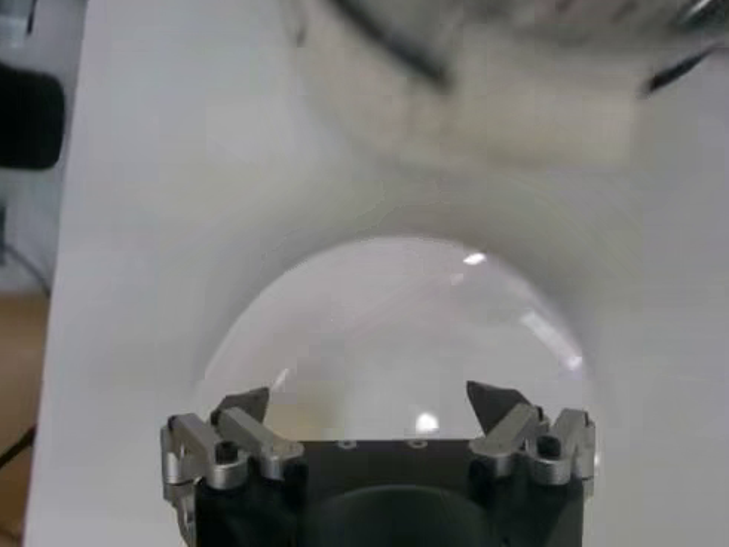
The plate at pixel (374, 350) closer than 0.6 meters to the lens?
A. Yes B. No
A
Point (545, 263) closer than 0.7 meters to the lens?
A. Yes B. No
A
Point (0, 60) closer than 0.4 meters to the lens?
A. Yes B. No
B
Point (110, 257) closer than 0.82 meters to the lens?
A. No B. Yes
B
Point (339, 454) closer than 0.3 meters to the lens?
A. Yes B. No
A
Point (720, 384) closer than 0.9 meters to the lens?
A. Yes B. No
A
